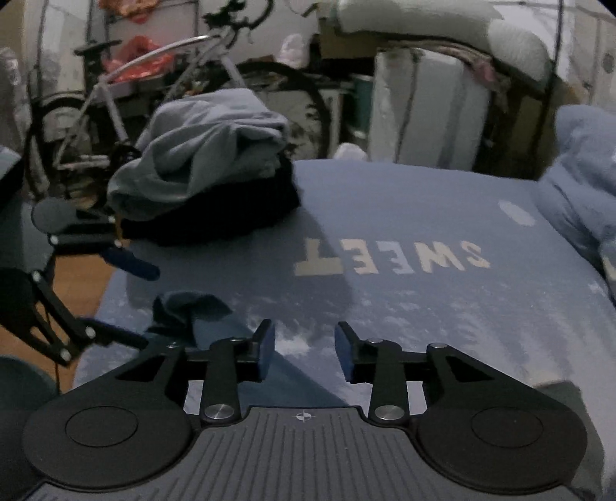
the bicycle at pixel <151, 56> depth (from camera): 86 cm
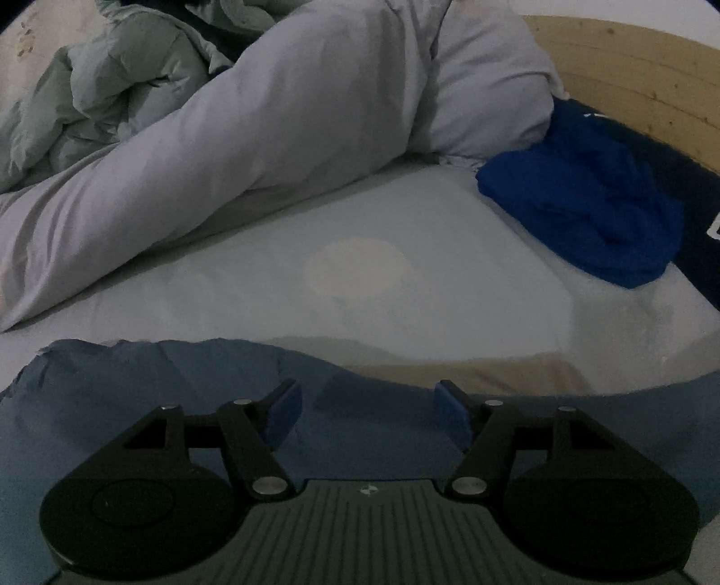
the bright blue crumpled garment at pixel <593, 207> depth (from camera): 29 cm
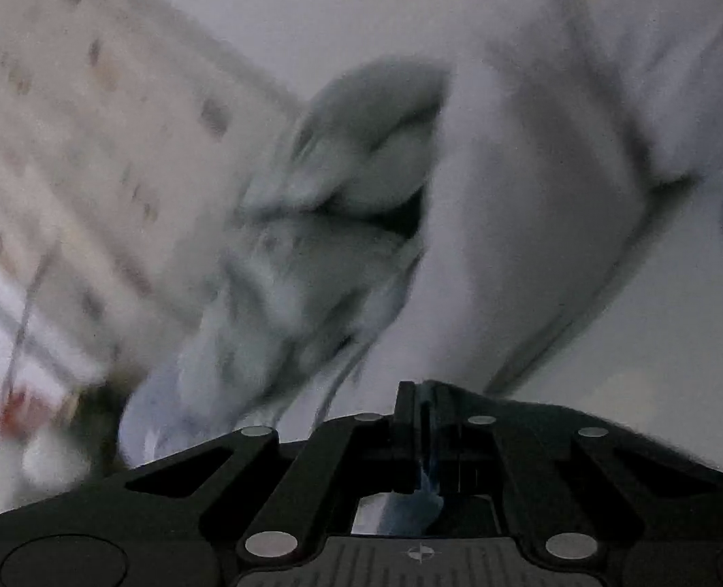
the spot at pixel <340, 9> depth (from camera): 88 cm
